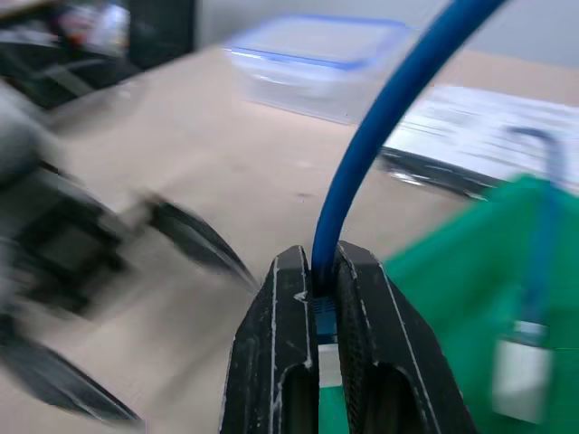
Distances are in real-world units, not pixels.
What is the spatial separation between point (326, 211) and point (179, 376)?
178 millimetres

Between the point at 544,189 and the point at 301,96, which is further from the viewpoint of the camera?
the point at 301,96

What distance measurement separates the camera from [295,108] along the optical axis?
0.421 m

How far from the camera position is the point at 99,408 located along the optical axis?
0.133 m

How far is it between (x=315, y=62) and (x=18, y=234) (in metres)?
0.302

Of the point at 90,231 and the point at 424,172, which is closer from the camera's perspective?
the point at 90,231

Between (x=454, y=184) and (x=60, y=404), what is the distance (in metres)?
0.292

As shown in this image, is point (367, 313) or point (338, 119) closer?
point (367, 313)

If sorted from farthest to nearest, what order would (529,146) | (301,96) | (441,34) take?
(301,96), (529,146), (441,34)

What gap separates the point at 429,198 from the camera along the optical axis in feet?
0.985

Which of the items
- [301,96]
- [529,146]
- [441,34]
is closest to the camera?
[441,34]

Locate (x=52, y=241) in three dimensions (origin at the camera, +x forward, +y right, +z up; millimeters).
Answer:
(153, -101, -11)

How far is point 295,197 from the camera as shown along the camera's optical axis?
32.9 centimetres

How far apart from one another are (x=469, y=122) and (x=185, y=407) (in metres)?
0.326

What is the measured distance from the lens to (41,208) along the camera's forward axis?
14.9 centimetres

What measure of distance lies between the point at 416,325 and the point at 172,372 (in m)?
0.187

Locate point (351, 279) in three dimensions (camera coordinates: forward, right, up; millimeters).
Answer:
(75, 14, -13)

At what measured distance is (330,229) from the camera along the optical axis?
0.256 feet

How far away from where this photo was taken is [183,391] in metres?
0.204

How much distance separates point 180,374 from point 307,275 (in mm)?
169

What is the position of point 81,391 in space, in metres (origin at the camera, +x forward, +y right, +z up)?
(0.134, -0.077, -0.066)

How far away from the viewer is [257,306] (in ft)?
0.233

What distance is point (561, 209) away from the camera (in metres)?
0.194
